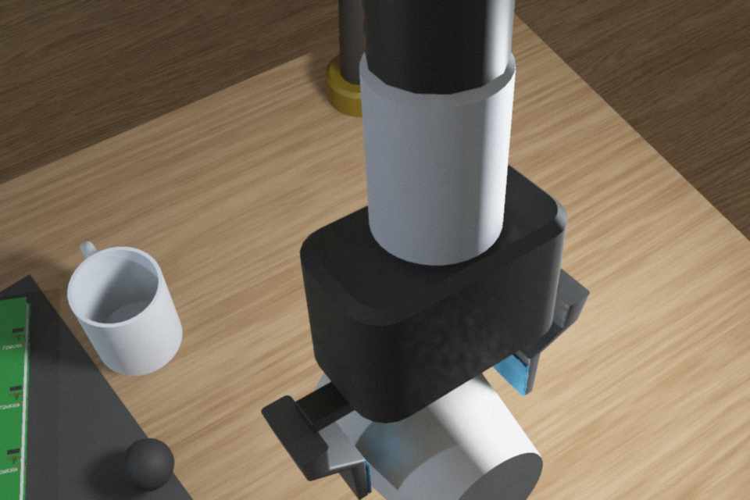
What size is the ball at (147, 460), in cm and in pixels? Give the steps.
Actual size ~ 3.8 cm
Edge pixels: (147, 438), (147, 491)
Size in pixels = 491 - 438 = 53 px
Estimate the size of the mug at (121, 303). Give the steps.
Actual size ~ 10.9 cm
Edge pixels: (101, 251), (148, 372)
Size in pixels = sqrt((148 - 101)**2 + (372 - 251)**2) = 130 px
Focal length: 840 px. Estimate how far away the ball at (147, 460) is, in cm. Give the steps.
Depth = focal length * actual size / size in pixels = 840 * 3.8 / 53 = 60.2 cm
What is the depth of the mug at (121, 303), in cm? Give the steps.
Depth = focal length * actual size / size in pixels = 840 * 10.9 / 130 = 70.4 cm
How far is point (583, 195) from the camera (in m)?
0.817
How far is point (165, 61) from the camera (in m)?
2.132
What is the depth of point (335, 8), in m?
2.248
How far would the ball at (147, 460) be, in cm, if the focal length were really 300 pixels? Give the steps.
Depth = focal length * actual size / size in pixels = 300 * 3.8 / 53 = 21.5 cm
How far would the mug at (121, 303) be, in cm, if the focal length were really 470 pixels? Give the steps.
Depth = focal length * actual size / size in pixels = 470 * 10.9 / 130 = 39.4 cm
